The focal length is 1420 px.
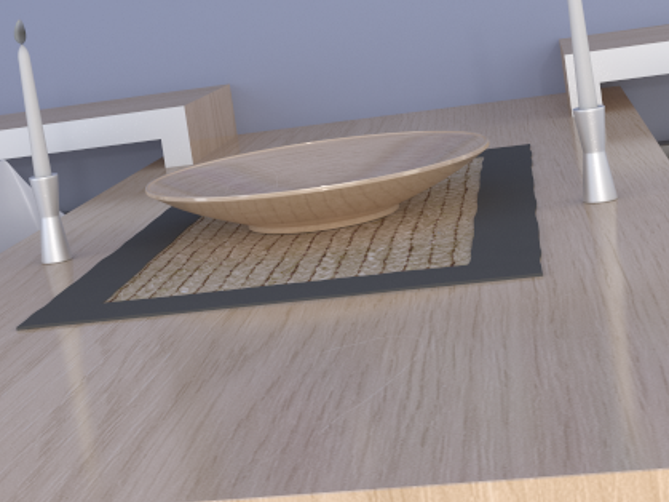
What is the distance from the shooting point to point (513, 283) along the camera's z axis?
151cm

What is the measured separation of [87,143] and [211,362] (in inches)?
64.4

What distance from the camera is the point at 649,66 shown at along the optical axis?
2733mm

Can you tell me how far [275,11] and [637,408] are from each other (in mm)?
2317

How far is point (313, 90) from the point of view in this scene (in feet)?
10.8

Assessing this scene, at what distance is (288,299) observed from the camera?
5.12 ft

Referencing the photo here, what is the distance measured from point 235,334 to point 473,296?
0.25 m

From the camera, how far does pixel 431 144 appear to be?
2153mm

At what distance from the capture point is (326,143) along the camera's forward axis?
2.26 meters

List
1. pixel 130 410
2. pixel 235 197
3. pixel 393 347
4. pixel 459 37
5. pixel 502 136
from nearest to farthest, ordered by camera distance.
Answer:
pixel 130 410 → pixel 393 347 → pixel 235 197 → pixel 502 136 → pixel 459 37

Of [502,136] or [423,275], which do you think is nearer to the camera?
[423,275]

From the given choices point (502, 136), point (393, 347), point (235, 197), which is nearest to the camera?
point (393, 347)

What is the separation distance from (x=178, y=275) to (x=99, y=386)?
18.2 inches

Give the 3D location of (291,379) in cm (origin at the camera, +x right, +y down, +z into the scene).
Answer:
(-4, 11, 127)

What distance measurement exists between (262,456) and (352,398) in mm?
133

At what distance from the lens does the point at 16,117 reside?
3241mm

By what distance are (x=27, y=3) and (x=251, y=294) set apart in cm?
195

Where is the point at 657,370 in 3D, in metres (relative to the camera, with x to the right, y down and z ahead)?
(0.25, 0.09, 1.16)

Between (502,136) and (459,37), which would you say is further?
(459,37)

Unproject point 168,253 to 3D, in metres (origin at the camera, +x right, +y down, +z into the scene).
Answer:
(-0.23, 0.00, 1.94)

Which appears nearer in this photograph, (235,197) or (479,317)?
(479,317)

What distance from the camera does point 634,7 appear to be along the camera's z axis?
3.16m

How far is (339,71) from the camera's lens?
3275mm
